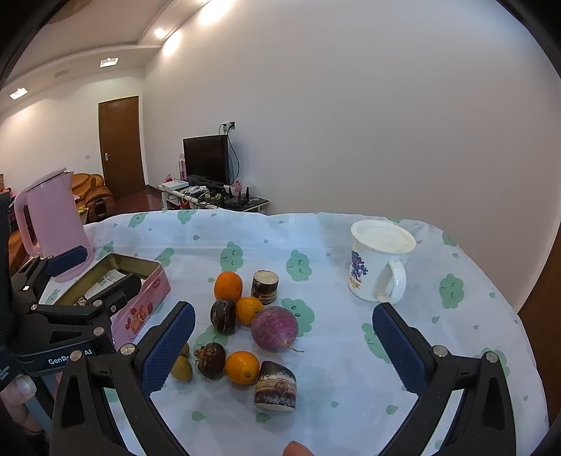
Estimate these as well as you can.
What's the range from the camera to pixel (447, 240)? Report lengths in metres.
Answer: 0.342 metres
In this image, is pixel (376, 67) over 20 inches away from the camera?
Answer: yes
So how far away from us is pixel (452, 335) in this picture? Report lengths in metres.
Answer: 0.206 metres
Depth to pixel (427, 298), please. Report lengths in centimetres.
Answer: 27.0 centimetres
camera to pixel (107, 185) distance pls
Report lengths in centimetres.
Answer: 299.9 centimetres
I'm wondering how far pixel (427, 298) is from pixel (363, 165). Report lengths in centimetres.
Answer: 104.2 centimetres
